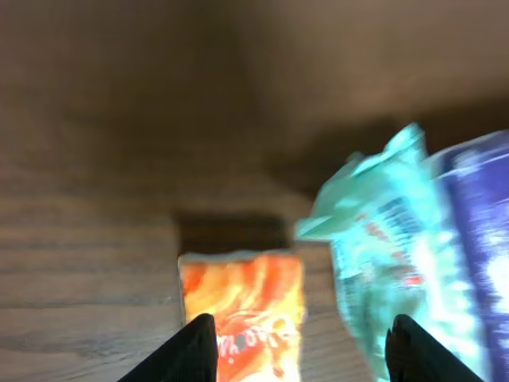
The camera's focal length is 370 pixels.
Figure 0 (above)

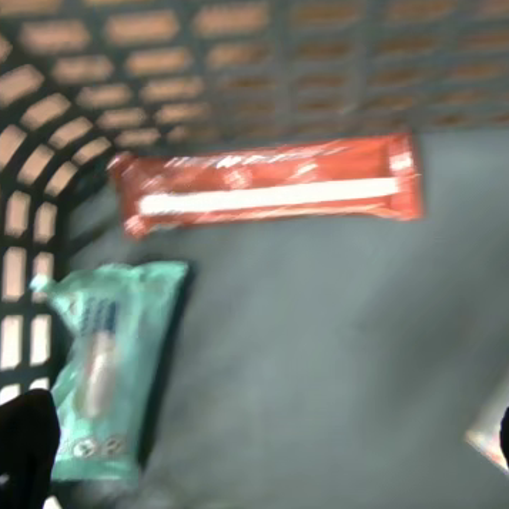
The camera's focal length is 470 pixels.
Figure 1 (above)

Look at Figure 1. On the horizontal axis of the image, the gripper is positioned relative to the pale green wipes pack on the right.
